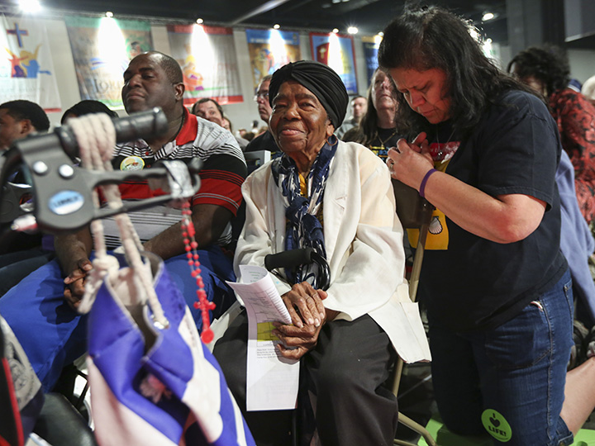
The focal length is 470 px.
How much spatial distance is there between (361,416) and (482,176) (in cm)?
76

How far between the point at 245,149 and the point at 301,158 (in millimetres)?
2000

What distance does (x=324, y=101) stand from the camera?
5.73 ft

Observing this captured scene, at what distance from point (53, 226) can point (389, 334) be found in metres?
1.13

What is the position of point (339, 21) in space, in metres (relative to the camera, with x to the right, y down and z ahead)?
(0.96, -4.63, 10.74)

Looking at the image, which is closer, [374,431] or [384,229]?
[374,431]

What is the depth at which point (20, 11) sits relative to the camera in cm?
700

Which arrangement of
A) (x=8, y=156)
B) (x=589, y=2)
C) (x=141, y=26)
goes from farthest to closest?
(x=141, y=26) → (x=589, y=2) → (x=8, y=156)

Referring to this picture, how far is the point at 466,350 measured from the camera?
1.70 metres

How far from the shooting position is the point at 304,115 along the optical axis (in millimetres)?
1706

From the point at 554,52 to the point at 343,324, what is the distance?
2.31m

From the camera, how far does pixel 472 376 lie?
174 centimetres

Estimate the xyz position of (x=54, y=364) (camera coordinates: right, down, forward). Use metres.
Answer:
(-0.77, 0.45, 1.50)

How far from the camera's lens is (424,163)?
4.64 feet

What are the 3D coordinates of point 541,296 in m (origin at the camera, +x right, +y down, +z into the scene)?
(0.74, 0.22, 1.42)

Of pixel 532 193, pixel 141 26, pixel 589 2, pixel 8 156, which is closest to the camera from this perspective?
pixel 8 156

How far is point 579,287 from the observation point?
2.00m

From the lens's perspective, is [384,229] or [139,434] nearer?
[139,434]

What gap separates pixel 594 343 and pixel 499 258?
38.0 inches

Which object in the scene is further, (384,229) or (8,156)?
(384,229)

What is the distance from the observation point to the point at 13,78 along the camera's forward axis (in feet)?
22.6

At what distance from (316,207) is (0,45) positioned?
7140 millimetres

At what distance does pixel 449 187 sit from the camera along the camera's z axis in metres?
1.32
